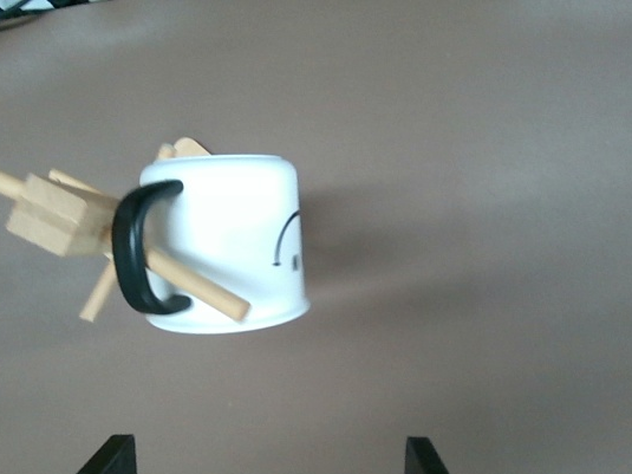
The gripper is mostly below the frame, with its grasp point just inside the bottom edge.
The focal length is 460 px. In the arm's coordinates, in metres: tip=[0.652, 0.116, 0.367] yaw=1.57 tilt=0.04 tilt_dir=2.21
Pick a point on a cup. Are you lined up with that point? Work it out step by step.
Cup: at (232, 225)
Where the gripper would land: (281, 322)
Gap right in the image ~ -0.019 m
Gap up in the image ~ 0.089 m
Image right, in the arm's axes = (cos(yaw), sin(yaw)) = (cos(1.57), sin(1.57)) = (0.001, 1.000)
Image up, in the arm's axes = (-sin(yaw), cos(yaw)) = (-1.000, 0.001)
Move = gap right * image right + gap up * image up = -0.019 * (0.001, 1.000) + 0.089 * (-1.000, 0.001) = (-0.089, -0.019) m
Goal = tip + move = (0.652, 0.116) + (-0.089, -0.019) = (0.563, 0.097) m
Length of the move = sqrt((-0.089)**2 + (-0.019)**2) = 0.091 m
Lined up (within 0.02 m)? 0.091 >= 0.02, so no
